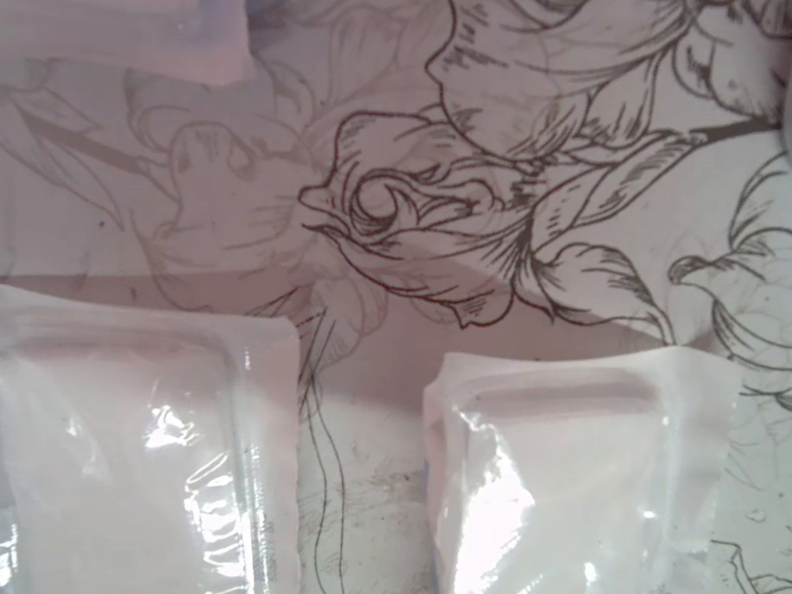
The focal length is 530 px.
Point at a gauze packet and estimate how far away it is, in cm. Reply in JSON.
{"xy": [573, 455], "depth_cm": 12.8}
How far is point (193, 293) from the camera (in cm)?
11.9
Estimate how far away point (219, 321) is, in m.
0.12
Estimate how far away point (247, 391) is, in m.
0.12
